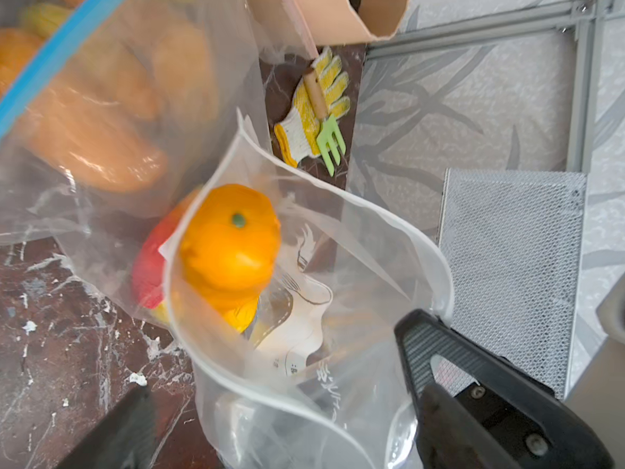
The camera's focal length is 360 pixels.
How far past the fingertips, in the pointing direction, is the large orange mango located at <76, 130>? A rough figure will do.
Answer:
195 mm
What would it take, sideways and vertically, for the arm to point at the large orange mango located at <76, 130>? A rough figure will do.
Answer:
left: 154 mm, up: 13 mm
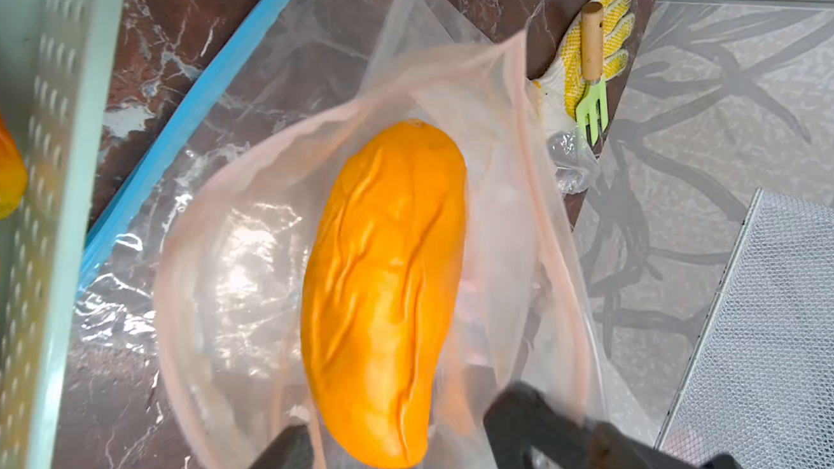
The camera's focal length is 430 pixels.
How far past the fingertips, in the pointing direction, is the yellow mango located at <383, 273>? A rough figure will do.
Answer:
70 mm
